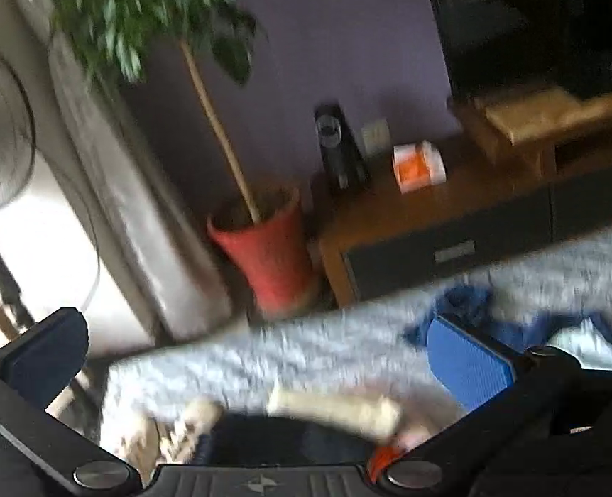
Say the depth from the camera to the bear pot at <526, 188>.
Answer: not found
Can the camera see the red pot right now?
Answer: yes
